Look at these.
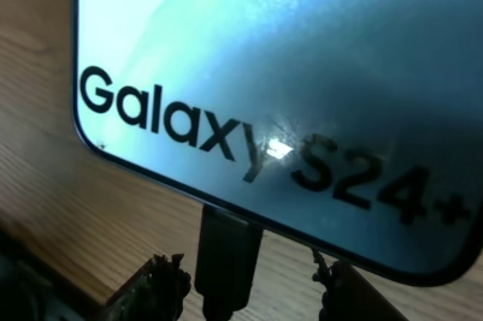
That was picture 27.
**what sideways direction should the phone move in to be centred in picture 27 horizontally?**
left

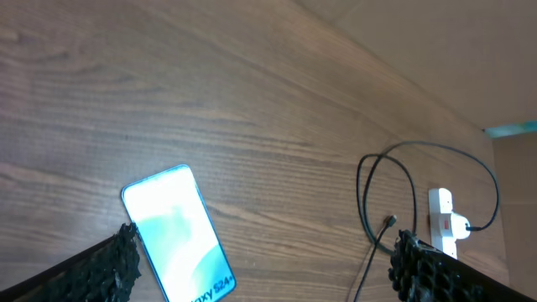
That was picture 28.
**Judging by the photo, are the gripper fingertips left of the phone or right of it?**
right

